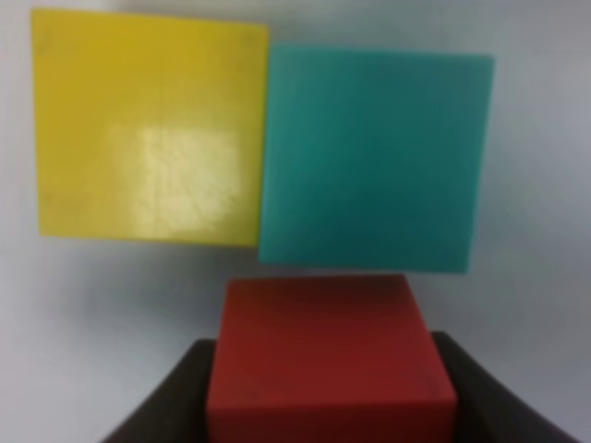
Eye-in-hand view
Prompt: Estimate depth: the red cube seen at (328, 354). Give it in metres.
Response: about 0.100 metres

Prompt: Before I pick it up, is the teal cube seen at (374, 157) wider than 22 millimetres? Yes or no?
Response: yes

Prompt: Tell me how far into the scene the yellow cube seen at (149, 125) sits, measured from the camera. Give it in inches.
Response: about 3.8 inches

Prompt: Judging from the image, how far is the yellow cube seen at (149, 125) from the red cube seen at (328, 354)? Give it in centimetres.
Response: about 5.1 centimetres

